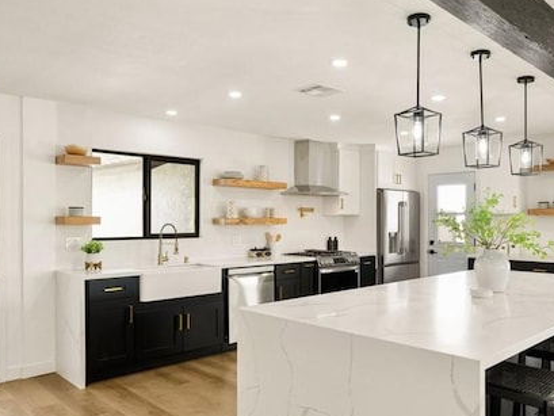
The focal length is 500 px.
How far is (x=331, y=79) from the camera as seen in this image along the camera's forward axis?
3.74 metres

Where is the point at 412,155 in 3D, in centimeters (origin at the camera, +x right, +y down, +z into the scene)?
(78, -30, 280)

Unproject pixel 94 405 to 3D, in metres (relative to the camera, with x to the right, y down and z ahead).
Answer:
(-1.33, 1.46, 3.82)

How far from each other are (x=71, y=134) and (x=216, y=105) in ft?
4.50

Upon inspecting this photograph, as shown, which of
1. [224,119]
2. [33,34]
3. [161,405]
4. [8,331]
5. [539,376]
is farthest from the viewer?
[224,119]

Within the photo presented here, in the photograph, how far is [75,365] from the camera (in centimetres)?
435

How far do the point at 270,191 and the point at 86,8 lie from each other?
156 inches

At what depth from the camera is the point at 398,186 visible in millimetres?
7334

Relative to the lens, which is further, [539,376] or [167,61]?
[167,61]

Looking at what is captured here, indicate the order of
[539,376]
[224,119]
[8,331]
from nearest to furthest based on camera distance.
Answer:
[539,376]
[8,331]
[224,119]

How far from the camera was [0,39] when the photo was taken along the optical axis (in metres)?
3.18

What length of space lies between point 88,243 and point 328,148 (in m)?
3.31

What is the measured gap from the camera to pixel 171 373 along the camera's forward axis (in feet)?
15.0

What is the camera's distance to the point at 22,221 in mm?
4600

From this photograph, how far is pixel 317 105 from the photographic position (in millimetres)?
4606

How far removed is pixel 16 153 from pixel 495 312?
13.5 ft

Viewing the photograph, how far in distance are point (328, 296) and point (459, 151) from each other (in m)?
4.86

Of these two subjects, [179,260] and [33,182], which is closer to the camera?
[33,182]

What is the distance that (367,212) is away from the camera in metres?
7.04

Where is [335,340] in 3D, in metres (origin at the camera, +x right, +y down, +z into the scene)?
(0.25, 0.56, 2.08)

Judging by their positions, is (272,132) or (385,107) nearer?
(385,107)

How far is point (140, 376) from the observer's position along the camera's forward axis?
179 inches

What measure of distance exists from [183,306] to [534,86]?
12.0 ft
